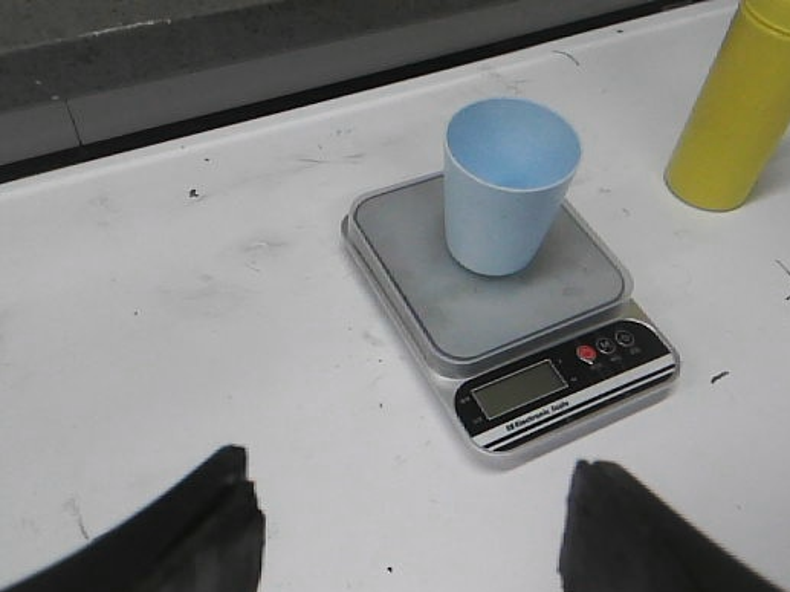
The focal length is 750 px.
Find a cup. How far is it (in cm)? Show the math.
Position in the image: (511, 149)
Endpoints: (506, 275), (515, 99)
Apparent span = √((515 − 506)² + (275 − 99)²) = 176 px
Physical span ≈ 10.0 cm
Distance from the camera = focal length × physical span / apparent span = 750 × 10.0 / 176 = 42.6 cm
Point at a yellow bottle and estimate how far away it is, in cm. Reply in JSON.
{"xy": [780, 42], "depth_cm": 45.3}
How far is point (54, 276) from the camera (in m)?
0.48
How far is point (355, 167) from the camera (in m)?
0.56
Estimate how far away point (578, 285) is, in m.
0.46
